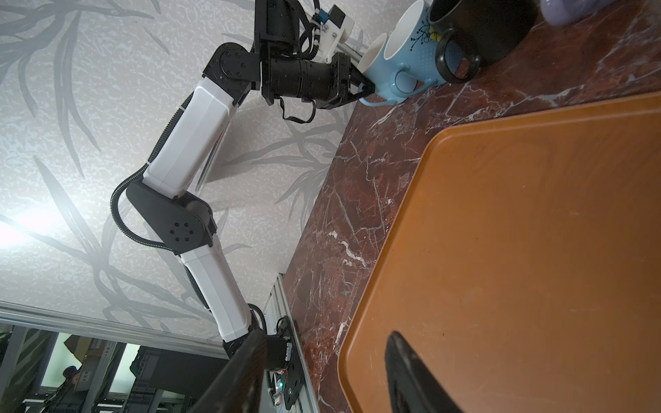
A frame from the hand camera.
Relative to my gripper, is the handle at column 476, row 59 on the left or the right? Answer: right
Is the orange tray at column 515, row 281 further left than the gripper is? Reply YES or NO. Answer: NO
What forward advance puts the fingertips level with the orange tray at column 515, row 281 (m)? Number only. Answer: 0.092
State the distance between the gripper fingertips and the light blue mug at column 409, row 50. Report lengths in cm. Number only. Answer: 39.0
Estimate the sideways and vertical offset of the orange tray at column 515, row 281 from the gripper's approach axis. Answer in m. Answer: right by 0.172 / down by 0.058
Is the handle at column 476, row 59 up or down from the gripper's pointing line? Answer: up
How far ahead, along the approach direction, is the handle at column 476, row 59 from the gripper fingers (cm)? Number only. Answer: 30.0
